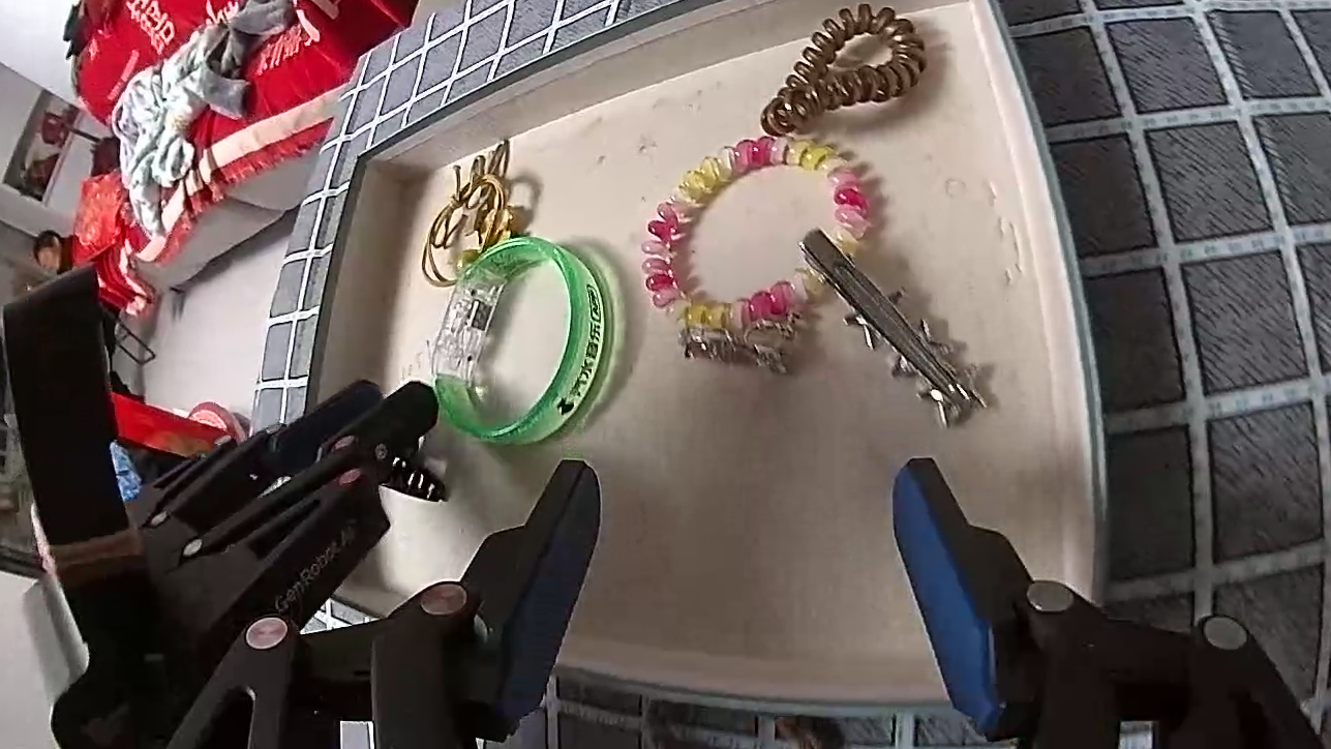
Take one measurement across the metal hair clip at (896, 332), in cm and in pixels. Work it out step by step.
True size ≈ 6.2 cm
Endpoints: (805, 238), (970, 410)
Size in pixels = √((970 - 805)² + (410 - 238)²) = 238 px
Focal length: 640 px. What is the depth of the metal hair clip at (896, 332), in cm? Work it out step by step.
Distance = focal length × true size / size in pixels = 640 × 6.2 / 238 = 16.7 cm
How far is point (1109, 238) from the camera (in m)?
0.155
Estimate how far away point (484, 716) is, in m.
0.061
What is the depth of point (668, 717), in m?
0.165
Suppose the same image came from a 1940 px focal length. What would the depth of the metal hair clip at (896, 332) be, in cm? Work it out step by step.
Distance = focal length × true size / size in pixels = 1940 × 6.2 / 238 = 50.5 cm
